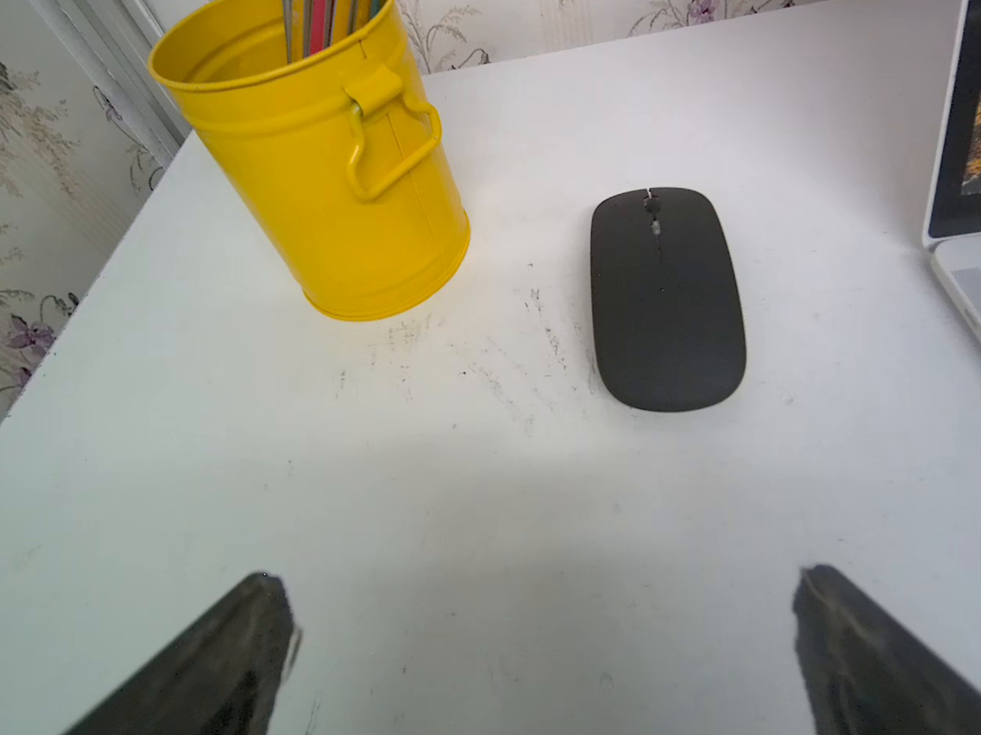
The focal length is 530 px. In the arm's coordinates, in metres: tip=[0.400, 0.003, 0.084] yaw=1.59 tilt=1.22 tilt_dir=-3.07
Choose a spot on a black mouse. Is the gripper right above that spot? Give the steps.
Black mouse: at (670, 327)
Going straight down, the gripper lands at: (589, 675)
Offset right in the image: about 0.039 m
Offset up in the image: about 0.096 m
Image right, in the arm's axes = (cos(yaw), sin(yaw)) = (cos(1.59), sin(1.59)) = (-0.019, 1.000)
Image up, in the arm's axes = (-sin(yaw), cos(yaw)) = (-1.000, -0.019)
Move = offset right * image right + offset up * image up = 0.039 * (-0.019, 1.000) + 0.096 * (-1.000, -0.019) = (-0.097, 0.037) m
New position = tip + move = (0.400, 0.003) + (-0.097, 0.037) = (0.303, 0.040) m
Distance to move = sqrt((-0.097)^2 + 0.037^2) = 0.104 m
Lined up (within 0.02 m)? 0.104 >= 0.02, so no
